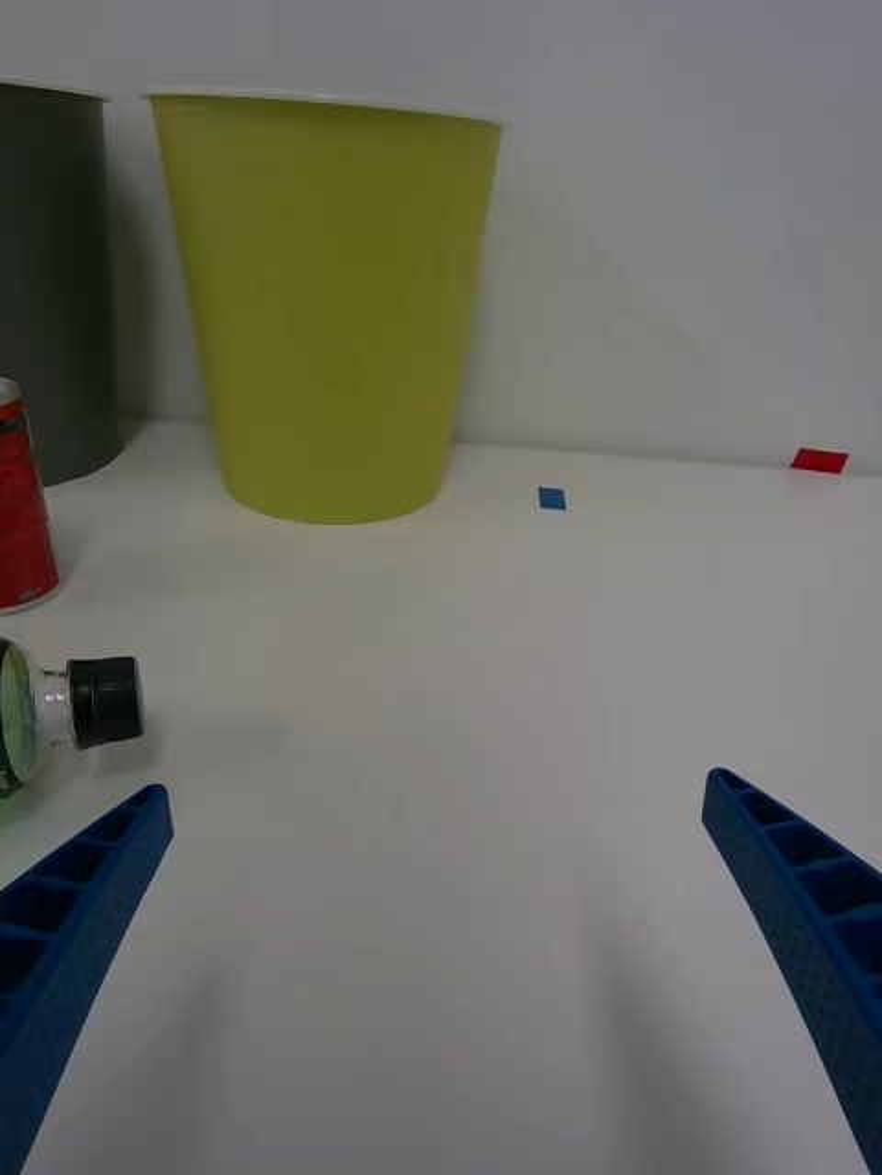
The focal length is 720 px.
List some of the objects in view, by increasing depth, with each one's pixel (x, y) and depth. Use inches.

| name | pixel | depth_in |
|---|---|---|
| clear bottle with black cap | [85, 705] | 9.6 |
| yellow bin | [329, 250] | 14.5 |
| dark gray bin | [56, 281] | 17.1 |
| blue square sticker | [548, 498] | 20.7 |
| red square sticker | [824, 461] | 24.6 |

